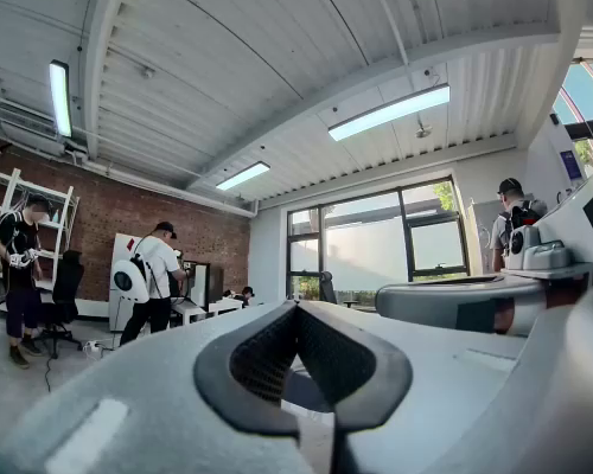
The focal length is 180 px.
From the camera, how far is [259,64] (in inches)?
42.59

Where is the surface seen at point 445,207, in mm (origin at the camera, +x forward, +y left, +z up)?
(2396, -2411, 405)

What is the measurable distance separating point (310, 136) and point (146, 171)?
3.15 meters

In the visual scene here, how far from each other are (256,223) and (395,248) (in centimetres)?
328.8

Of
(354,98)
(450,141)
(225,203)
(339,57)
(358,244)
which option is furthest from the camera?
(225,203)

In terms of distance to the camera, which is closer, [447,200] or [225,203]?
[447,200]

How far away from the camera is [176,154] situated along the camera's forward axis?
2316 millimetres

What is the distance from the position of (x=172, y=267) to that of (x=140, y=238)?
198.0cm

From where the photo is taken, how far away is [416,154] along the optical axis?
2.35 meters

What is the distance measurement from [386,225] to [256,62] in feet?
9.87

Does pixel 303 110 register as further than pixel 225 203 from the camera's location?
No

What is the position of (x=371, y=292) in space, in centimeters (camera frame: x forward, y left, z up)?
(302.5, -132.4, -99.6)

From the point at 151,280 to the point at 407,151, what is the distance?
11.914ft

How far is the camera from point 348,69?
1.12m

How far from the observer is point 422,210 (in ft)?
8.61

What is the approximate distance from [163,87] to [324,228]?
347.6cm

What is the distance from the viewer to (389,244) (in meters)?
2.93

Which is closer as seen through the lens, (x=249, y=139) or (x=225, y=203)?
(x=249, y=139)

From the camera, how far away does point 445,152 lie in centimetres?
208.0

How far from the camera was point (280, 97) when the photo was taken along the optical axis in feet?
4.80

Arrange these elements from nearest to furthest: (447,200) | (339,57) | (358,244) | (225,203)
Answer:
(339,57) < (447,200) < (358,244) < (225,203)

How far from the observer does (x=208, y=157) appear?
246.4cm

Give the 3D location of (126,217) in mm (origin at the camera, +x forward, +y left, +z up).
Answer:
(2454, 3037, 259)
